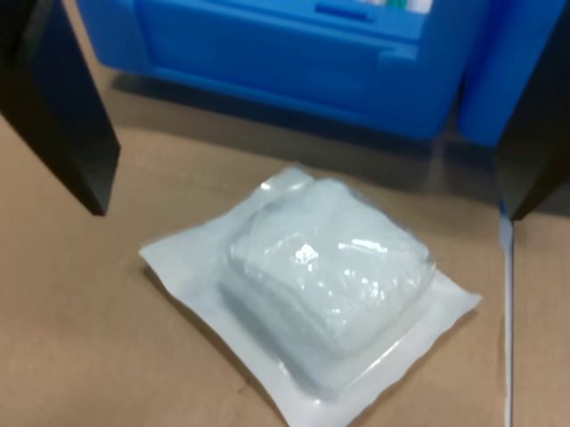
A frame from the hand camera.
**Do you think the point at <36, 214> or the point at <24, 351> is closer to the camera?**
point at <24, 351>

**How far does the point at <45, 316> lie from the point of view of this shot in metres?**
0.171

**Guess how far the point at <4, 162> is from the lens. Measure in metres.**
0.216

**what is distance between the point at <24, 351> and the point at <45, 316>
Measure in metres.**
0.012

